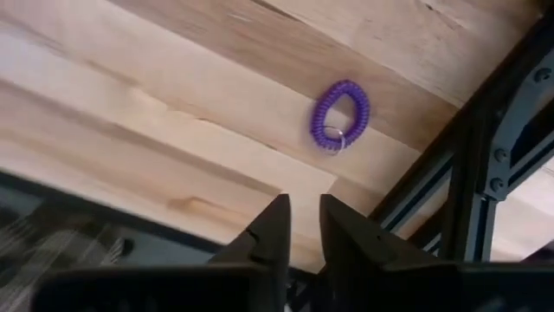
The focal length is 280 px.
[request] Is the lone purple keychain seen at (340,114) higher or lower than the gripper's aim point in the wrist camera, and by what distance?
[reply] Up 0.3 inches.
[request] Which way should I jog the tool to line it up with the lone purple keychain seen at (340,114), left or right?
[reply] Right.
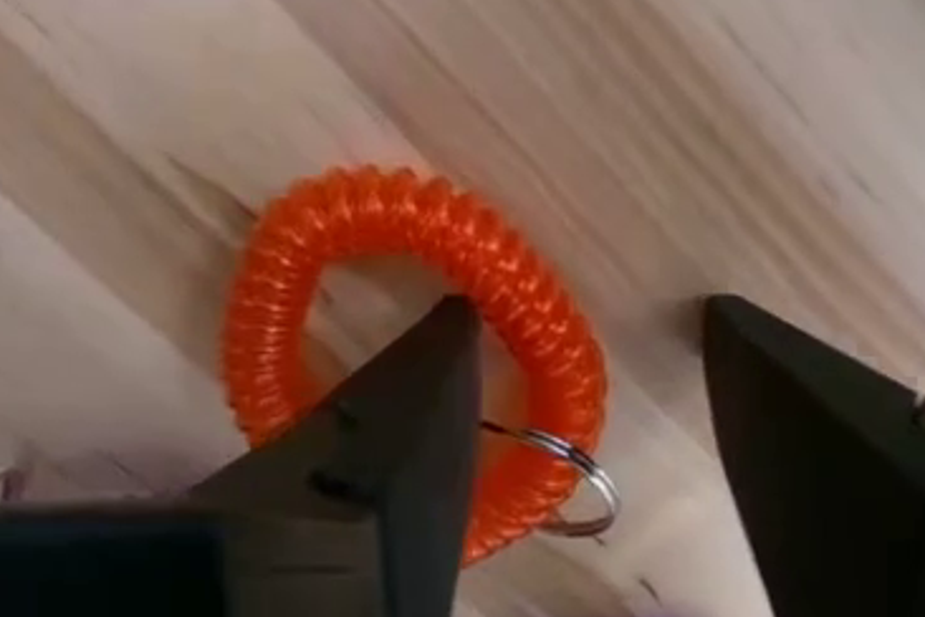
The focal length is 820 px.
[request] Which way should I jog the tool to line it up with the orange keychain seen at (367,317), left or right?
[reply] Left.
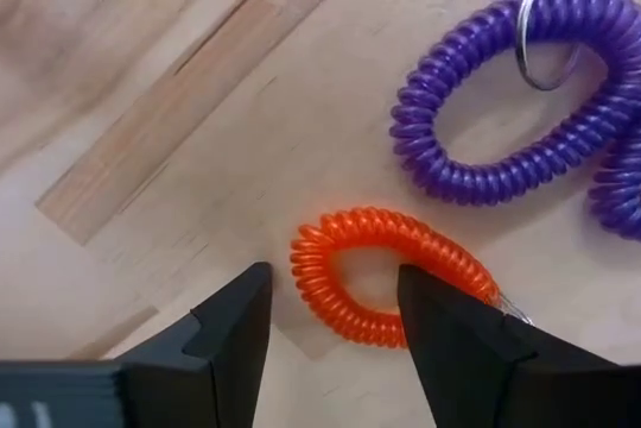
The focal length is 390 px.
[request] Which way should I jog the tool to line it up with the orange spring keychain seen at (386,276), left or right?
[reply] Right.
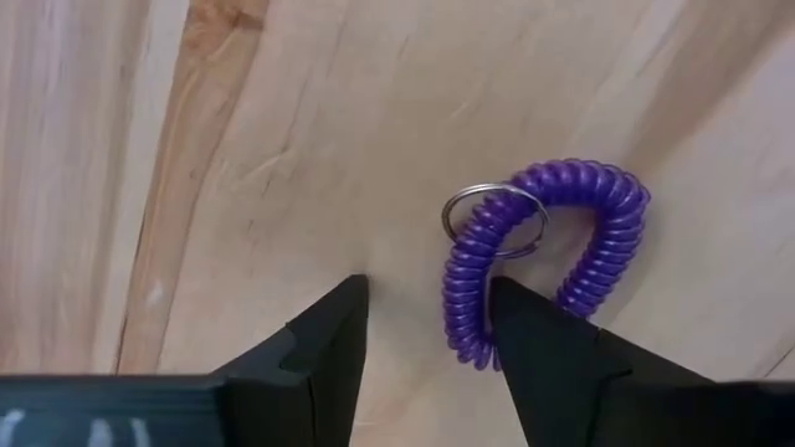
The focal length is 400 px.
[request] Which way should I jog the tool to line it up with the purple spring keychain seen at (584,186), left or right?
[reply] Right.
